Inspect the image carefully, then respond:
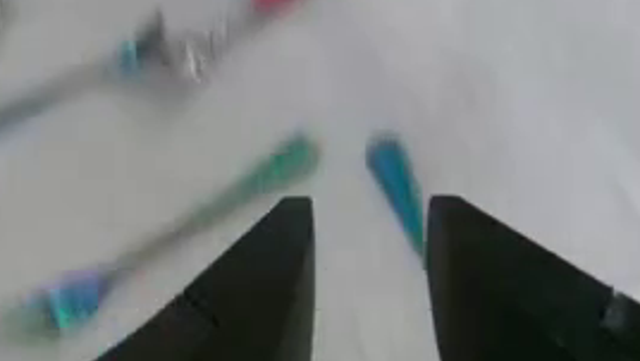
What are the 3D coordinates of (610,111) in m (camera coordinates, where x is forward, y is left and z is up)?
(0.350, -0.130, 0.032)

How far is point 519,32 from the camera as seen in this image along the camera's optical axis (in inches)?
14.83

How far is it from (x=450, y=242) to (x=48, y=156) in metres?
0.422

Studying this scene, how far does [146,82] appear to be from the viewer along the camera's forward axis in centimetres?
46.1

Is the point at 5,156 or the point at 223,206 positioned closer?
the point at 223,206

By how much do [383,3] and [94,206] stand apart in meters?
0.202

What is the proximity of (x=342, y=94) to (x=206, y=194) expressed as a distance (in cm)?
9.1

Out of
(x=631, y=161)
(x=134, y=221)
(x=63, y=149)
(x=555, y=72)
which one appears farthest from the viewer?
(x=63, y=149)

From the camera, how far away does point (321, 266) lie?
381mm

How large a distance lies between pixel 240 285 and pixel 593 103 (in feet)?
1.015

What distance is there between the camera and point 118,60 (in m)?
0.476

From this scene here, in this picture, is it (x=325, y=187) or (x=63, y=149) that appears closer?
(x=325, y=187)

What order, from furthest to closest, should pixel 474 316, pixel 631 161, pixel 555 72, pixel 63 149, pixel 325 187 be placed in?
pixel 63 149
pixel 325 187
pixel 555 72
pixel 631 161
pixel 474 316

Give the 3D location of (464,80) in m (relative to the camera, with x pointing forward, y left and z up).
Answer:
(0.382, -0.071, 0.050)

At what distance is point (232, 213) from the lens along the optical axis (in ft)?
1.343

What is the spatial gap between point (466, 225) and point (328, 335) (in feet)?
0.929

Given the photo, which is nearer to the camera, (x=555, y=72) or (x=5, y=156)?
(x=555, y=72)

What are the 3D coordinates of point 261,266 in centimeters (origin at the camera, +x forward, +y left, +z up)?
(8.2, 0.6, -0.9)

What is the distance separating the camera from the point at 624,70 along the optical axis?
1.156 feet

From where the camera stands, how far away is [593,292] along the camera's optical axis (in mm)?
77

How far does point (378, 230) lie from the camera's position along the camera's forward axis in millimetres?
376

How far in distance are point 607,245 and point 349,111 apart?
14.0 cm

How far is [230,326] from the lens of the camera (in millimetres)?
69
